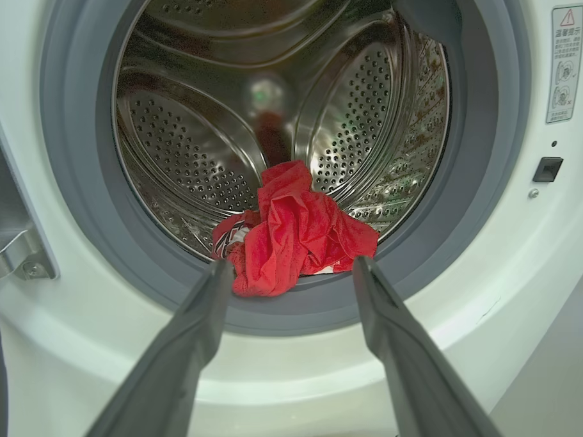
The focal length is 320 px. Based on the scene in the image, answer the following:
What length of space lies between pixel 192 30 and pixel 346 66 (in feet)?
0.764

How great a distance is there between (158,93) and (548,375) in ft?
2.719

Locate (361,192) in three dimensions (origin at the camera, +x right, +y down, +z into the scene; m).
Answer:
(0.127, -0.048, 0.562)

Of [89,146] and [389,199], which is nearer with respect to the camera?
[89,146]

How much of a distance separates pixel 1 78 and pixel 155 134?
0.312 metres

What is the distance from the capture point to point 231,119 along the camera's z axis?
0.480 metres

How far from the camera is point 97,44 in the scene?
0.150 m

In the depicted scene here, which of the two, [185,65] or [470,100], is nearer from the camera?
[470,100]

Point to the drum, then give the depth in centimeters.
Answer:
(199,149), 48.0 centimeters

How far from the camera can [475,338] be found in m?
0.314

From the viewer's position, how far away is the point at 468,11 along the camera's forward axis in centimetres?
18.2

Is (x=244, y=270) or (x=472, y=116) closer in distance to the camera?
(x=472, y=116)

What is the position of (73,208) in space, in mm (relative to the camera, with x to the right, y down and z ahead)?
(-131, -6, 188)

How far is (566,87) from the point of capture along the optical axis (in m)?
0.209

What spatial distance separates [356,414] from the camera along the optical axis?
1.136ft

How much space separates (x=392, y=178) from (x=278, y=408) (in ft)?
1.246

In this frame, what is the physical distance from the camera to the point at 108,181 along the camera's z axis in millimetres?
197

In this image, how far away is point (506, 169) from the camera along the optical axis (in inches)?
9.21

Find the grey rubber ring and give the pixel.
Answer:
(77, 180)

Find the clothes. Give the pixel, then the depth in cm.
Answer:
(295, 231), 33.8 cm
